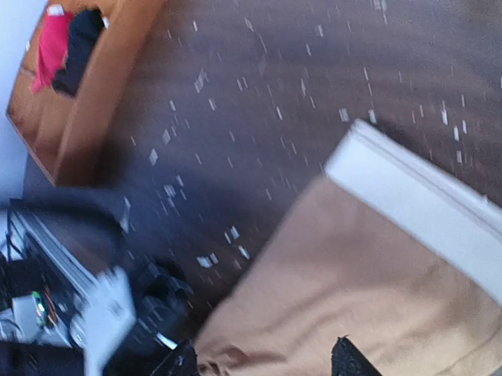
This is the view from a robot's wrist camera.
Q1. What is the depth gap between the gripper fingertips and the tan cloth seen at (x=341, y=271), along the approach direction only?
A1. 7.8 centimeters along the approach axis.

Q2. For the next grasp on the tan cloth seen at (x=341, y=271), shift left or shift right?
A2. Right!

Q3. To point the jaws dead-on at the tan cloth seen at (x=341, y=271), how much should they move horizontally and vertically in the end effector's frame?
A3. It's 5.0 centimeters right and 2.3 centimeters down.

